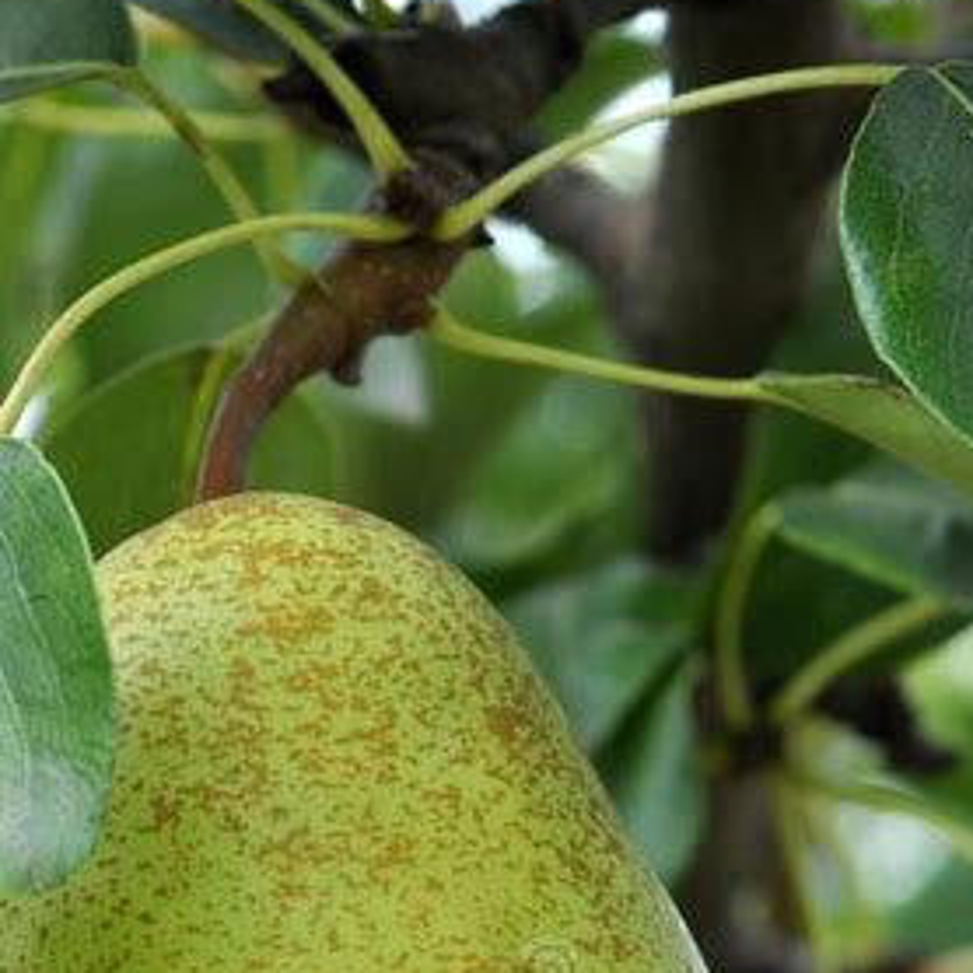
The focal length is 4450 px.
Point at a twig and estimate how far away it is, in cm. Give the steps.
Location: (323, 341)
Opposite edges: (194, 491), (467, 243)
Apparent size = sqrt((467 - 194)^2 + (491 - 243)^2) = 369 px
True size ≈ 3.2 cm
Depth = focal length * true size / apparent size = 4450 * 3.2 / 369 = 38.6 cm
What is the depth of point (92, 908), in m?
0.34
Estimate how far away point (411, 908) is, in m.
0.34
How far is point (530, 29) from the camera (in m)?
0.40
